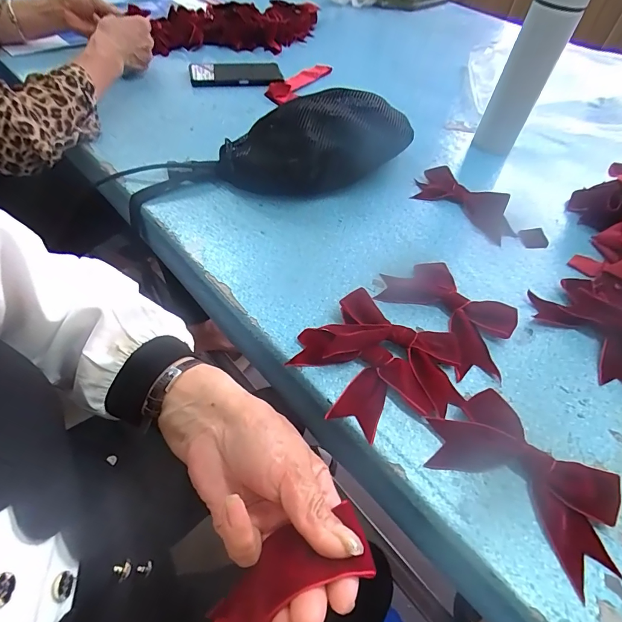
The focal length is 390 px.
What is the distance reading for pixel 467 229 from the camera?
0.487 meters

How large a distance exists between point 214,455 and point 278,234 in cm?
28.9

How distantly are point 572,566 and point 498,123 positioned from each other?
604mm

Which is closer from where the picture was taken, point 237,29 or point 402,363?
point 402,363

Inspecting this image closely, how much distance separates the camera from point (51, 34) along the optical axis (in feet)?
2.457

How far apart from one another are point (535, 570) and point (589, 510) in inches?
2.45

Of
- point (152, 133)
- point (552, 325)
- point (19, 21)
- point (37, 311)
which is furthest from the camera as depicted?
point (19, 21)

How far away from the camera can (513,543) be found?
277mm

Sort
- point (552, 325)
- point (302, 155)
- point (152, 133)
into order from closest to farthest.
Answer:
point (552, 325) → point (302, 155) → point (152, 133)

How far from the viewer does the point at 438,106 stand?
71.0 centimetres

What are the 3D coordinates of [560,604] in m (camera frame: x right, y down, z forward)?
(0.165, 0.194, 0.256)

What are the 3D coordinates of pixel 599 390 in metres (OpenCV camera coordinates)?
(0.270, 0.074, 0.362)

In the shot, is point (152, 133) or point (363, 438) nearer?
point (363, 438)

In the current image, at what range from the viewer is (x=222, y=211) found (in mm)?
474

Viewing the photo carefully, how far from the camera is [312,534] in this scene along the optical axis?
0.201 metres

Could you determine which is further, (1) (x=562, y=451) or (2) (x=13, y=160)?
(2) (x=13, y=160)

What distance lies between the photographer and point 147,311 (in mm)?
299

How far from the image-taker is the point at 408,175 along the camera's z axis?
1.808 feet

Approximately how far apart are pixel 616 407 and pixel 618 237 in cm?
22.9

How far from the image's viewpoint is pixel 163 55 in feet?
2.453

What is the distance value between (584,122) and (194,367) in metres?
0.752

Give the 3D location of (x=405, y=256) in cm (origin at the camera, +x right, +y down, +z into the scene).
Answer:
(11.0, -6.4, 45.1)

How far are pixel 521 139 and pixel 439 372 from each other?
1.647 ft
